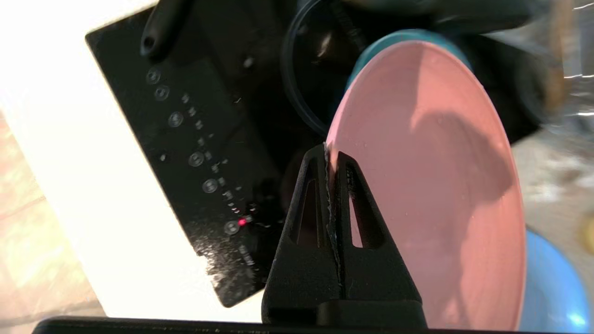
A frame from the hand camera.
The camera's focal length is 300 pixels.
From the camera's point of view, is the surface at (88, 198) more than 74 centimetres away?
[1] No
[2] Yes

[1]

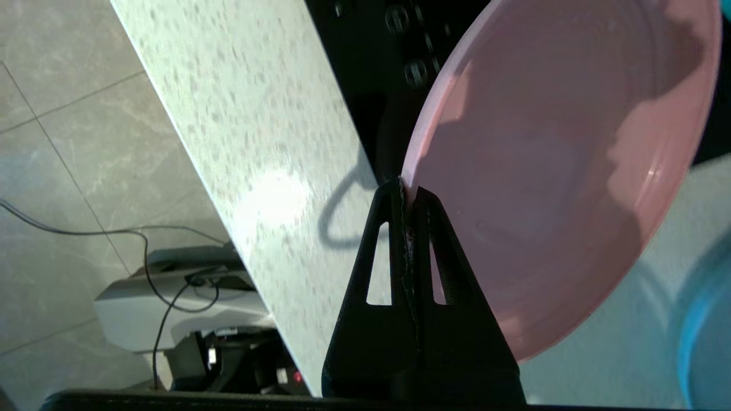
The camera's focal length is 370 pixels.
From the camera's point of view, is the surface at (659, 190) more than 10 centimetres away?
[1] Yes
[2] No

[1]

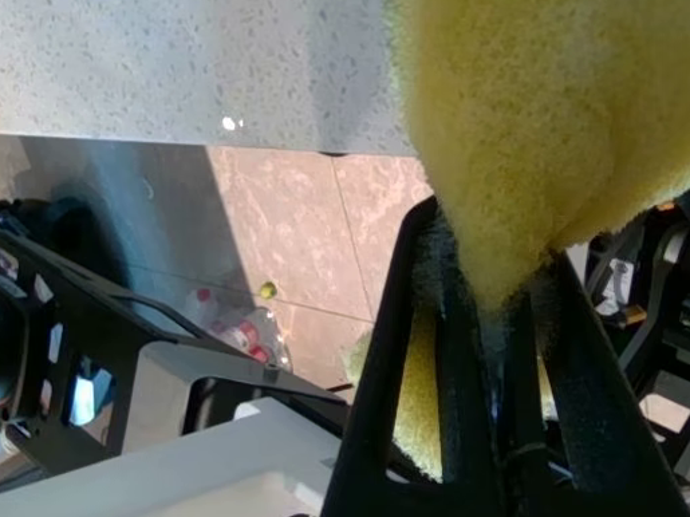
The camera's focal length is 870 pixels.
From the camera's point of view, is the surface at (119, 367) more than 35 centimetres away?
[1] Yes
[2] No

[1]

